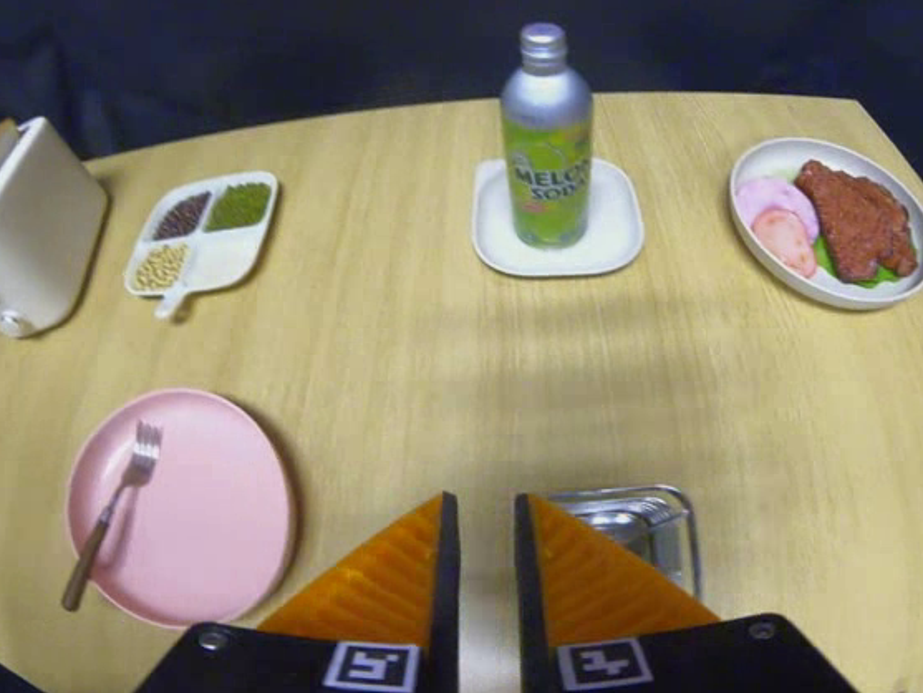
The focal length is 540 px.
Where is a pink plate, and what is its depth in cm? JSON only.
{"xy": [193, 557], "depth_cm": 28.8}
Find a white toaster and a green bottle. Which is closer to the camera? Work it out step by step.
White toaster: pixel (38, 234), depth ≈ 40.9 cm
Green bottle: pixel (546, 101), depth ≈ 31.9 cm
Depths: 31.9 < 40.9
Answer: green bottle
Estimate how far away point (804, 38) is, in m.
0.555
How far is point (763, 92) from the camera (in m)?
0.638
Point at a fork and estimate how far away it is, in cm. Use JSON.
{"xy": [148, 430], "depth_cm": 35.2}
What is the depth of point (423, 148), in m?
0.562
